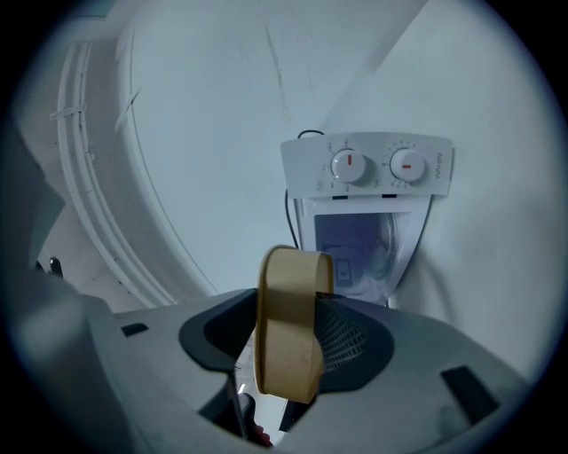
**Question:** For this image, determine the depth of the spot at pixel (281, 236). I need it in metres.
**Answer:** 0.735m.

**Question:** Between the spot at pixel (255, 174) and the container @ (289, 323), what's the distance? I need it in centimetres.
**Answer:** 59.9cm.

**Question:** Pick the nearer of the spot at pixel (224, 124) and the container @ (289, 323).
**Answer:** The container @ (289, 323).

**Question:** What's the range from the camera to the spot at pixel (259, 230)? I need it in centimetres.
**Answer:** 75.9cm.

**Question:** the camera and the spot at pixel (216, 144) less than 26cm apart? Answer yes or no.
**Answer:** No.

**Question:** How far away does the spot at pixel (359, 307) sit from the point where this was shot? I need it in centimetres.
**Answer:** 6.1cm.

